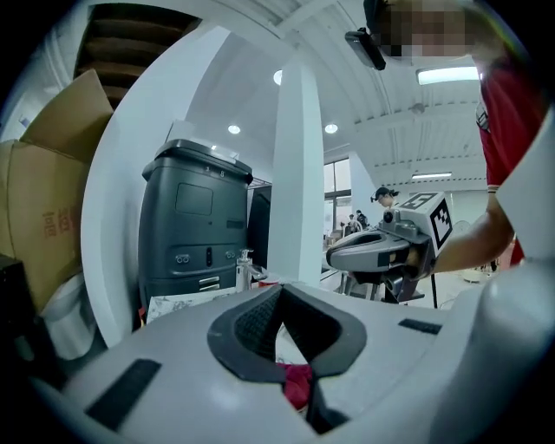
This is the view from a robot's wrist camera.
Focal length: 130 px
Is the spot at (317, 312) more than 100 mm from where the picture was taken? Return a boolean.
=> False
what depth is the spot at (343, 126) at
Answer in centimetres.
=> 192.7 cm
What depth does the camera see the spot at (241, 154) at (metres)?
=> 4.667 m
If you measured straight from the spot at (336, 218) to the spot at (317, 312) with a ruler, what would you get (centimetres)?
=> 635.5 cm
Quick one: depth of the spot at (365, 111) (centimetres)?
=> 153.3 cm
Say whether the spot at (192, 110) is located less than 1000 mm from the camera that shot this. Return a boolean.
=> False
